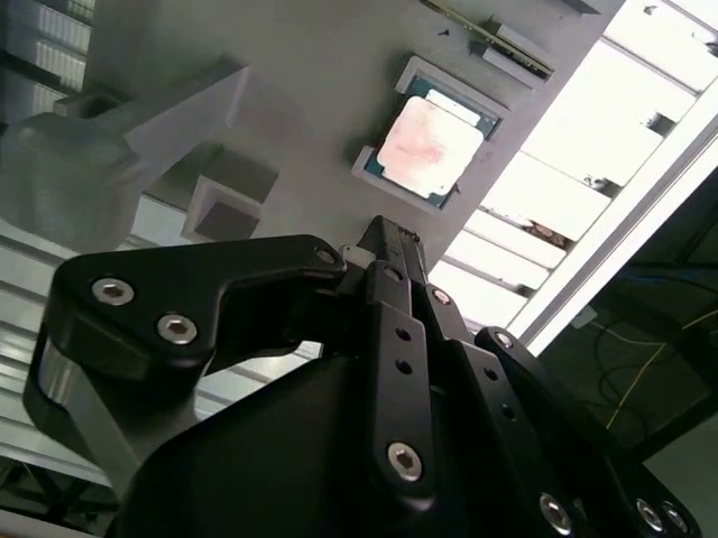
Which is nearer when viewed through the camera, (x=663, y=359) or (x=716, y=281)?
(x=716, y=281)

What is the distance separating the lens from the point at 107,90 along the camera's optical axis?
23.0cm

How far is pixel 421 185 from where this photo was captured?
233mm

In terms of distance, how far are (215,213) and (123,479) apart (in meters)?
0.20

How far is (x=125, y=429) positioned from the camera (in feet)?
0.21

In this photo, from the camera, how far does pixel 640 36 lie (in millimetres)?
211

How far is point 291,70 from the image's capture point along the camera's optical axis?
220 millimetres

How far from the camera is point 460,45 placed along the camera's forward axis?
21.0cm

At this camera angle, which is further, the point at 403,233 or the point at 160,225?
the point at 160,225

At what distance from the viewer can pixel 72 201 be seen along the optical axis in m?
0.11

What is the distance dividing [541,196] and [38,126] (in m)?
0.24

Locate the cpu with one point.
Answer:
(432, 146)

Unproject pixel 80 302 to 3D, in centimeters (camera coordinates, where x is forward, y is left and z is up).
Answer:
(6.7, 4.2, -0.6)

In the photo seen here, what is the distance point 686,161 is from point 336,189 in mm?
192

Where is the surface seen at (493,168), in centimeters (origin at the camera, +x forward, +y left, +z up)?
(24.1, -7.4, 5.3)

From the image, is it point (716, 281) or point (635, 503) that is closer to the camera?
point (635, 503)

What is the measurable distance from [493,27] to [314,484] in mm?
212

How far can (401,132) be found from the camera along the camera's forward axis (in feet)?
0.72
